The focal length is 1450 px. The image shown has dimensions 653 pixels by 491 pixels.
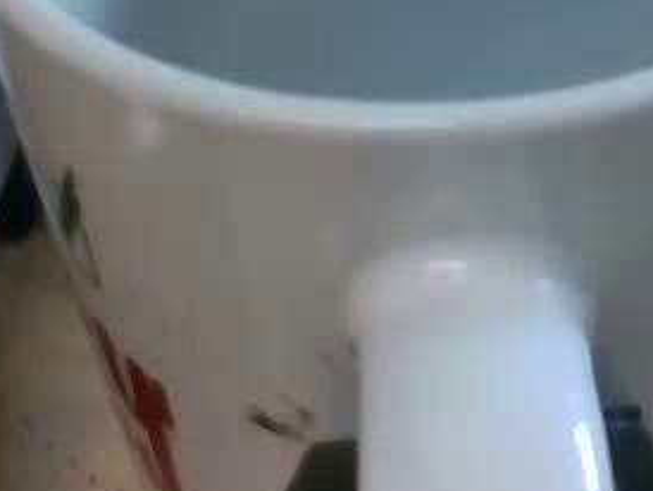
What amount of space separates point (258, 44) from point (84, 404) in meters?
0.065

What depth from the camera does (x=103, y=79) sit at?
4.14 inches

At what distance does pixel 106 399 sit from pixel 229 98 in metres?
0.113

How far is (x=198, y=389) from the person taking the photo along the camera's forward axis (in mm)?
125

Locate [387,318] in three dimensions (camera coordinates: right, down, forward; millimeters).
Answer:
(4, 5, 101)

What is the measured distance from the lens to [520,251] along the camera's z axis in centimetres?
10.4

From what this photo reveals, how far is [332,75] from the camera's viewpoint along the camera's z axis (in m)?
0.174

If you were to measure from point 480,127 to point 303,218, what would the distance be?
1.5cm

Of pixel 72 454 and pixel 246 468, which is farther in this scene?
pixel 72 454

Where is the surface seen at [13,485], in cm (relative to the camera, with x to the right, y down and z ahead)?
(-4.1, 3.2, 19.8)

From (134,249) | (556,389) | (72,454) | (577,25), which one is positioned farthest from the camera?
(72,454)

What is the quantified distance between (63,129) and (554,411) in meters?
0.045

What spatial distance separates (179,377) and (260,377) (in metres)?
0.010

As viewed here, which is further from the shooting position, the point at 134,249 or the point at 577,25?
the point at 577,25

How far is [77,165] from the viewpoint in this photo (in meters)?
0.115

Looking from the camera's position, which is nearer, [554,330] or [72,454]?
[554,330]

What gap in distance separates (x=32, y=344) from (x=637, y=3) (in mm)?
102

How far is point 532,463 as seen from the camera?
8.9 centimetres

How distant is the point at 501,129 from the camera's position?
3.86 inches

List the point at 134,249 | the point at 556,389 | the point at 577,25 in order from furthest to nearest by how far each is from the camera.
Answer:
1. the point at 577,25
2. the point at 134,249
3. the point at 556,389

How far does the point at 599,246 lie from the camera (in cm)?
10.7

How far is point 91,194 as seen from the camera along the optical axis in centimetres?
11.6

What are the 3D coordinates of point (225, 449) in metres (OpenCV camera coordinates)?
(-0.009, 0.018, 0.129)
